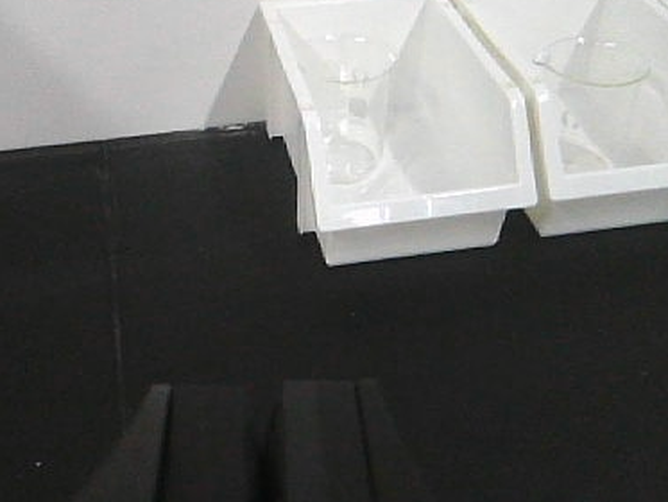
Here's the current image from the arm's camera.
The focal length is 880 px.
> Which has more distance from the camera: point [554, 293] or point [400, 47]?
point [400, 47]
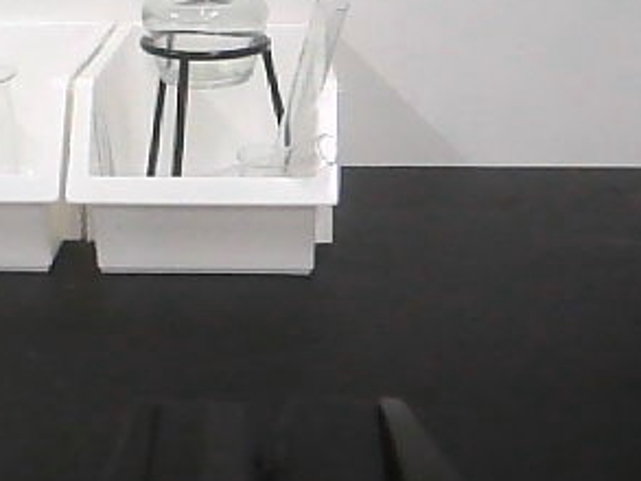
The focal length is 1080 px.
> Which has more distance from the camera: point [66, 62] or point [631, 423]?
point [66, 62]
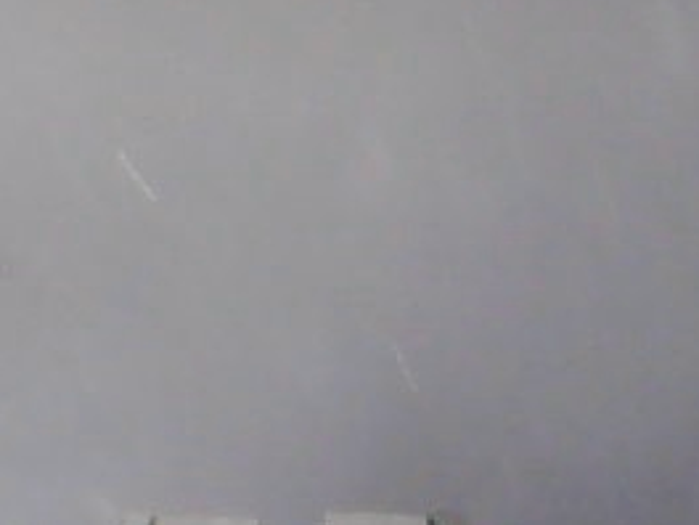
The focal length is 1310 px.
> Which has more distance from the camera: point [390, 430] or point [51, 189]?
point [51, 189]
